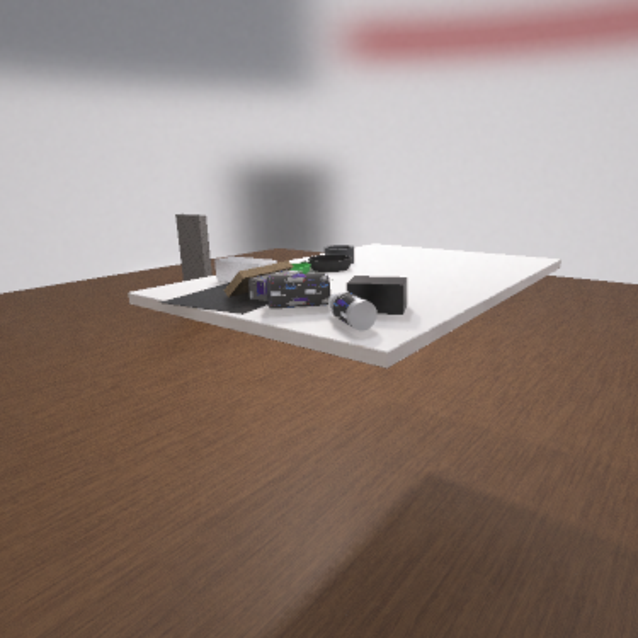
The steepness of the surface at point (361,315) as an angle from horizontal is 89 deg.
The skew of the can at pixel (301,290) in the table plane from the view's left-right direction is 9 deg.
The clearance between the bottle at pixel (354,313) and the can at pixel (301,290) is 1.7 in.
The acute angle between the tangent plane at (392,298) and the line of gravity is 0 deg.
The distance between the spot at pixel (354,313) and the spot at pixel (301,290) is 7.0 in.
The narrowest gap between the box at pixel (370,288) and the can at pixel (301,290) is 1.5 in.
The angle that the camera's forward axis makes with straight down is 74 deg.
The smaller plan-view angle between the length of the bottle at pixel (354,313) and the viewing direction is 21 deg.
